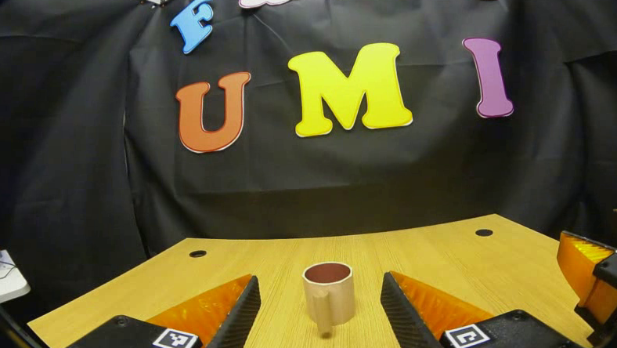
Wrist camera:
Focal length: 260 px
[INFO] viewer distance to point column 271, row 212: 734 mm
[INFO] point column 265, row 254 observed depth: 605 mm
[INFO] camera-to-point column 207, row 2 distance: 760 mm
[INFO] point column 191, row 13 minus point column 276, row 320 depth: 429 mm
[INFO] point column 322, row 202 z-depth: 706 mm
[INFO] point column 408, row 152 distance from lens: 656 mm
